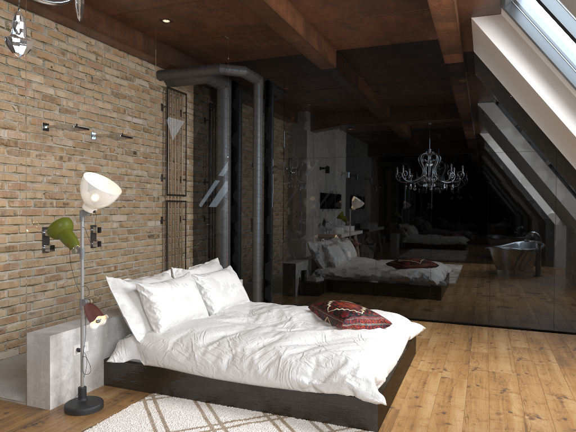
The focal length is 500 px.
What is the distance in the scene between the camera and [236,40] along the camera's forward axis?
6.01 metres

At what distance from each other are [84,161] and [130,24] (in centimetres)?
134

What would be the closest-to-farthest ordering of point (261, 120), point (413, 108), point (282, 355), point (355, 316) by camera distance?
point (282, 355), point (355, 316), point (413, 108), point (261, 120)

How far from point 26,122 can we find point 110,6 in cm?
134

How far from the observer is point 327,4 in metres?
4.94

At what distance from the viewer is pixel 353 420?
3.06 m

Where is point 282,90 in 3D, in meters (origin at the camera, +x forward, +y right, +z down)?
(6.66, -0.07, -1.67)

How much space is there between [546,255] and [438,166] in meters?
1.55

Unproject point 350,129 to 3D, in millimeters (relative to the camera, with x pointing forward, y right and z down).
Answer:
(6329, 789, -1103)

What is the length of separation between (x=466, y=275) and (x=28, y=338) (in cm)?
457

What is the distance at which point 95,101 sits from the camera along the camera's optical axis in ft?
12.9

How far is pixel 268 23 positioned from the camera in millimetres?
4860

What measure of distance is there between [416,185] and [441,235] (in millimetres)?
670

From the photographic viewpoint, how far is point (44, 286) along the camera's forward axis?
3.50 m

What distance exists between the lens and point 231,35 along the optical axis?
5.86m

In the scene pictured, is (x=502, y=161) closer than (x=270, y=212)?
Yes

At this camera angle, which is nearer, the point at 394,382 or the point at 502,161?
the point at 394,382

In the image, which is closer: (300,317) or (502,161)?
(300,317)

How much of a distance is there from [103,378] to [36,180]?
5.08 ft

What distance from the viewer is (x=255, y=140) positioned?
6549mm

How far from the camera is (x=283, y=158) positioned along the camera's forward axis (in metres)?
6.67

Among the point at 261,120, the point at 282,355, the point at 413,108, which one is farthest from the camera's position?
the point at 261,120

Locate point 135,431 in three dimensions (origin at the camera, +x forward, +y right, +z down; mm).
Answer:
(2987, -911, 1292)
